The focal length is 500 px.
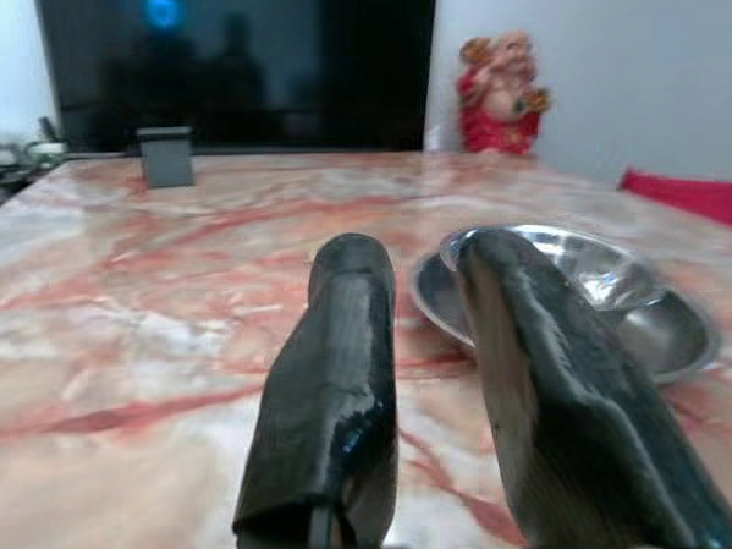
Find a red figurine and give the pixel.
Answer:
[499, 91]

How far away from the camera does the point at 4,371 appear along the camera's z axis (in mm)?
301

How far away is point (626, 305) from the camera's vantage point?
346mm

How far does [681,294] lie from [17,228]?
646 mm

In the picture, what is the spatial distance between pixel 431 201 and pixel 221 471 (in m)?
0.534

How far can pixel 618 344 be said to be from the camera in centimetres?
7.1

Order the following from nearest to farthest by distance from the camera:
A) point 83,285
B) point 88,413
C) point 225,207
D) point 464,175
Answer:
1. point 88,413
2. point 83,285
3. point 225,207
4. point 464,175

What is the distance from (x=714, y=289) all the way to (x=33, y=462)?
53.7cm

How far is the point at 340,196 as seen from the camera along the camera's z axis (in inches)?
27.70

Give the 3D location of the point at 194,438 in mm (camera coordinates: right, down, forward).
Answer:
(-89, 85, 255)

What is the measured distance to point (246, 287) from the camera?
0.417 metres

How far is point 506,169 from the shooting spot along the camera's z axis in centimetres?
94.1

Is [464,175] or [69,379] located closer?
[69,379]

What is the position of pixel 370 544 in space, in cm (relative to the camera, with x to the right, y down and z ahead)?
(0.1, 4.2, 7.7)

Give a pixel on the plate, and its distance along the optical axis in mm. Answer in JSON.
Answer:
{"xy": [436, 298], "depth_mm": 356}

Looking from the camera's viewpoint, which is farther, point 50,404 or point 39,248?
point 39,248

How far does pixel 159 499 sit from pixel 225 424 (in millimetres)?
52

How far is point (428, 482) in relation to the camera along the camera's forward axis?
0.236m

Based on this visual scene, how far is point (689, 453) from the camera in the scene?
0.217 ft
